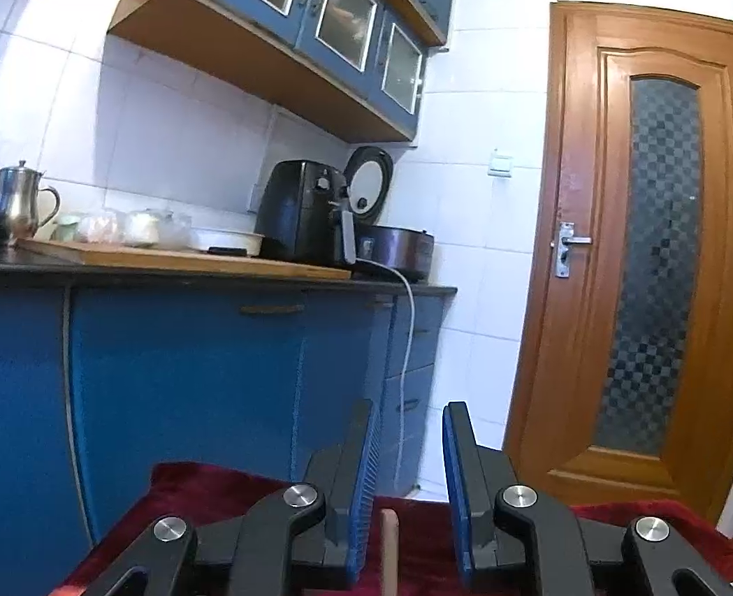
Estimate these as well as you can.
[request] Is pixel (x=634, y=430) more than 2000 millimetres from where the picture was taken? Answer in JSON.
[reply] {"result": false}
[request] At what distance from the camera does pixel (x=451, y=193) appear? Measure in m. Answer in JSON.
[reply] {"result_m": 1.494}
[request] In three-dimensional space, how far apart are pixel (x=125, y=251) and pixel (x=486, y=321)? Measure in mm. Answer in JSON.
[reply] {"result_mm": 1197}
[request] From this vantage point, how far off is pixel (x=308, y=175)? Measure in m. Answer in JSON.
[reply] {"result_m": 1.088}
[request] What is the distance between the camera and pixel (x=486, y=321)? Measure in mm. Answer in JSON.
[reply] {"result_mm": 1431}
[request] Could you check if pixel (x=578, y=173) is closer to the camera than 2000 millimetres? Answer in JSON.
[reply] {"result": true}
